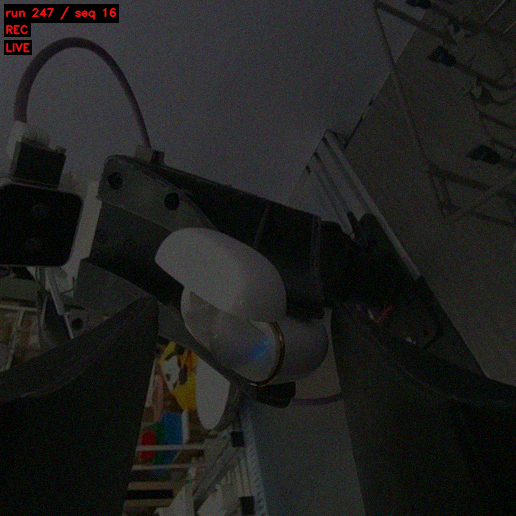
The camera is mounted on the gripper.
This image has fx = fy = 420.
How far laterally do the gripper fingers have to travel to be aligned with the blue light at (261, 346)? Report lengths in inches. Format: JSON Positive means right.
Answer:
{"right_in": 0.2}
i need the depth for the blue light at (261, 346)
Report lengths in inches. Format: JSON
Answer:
{"result_in": 4.6}
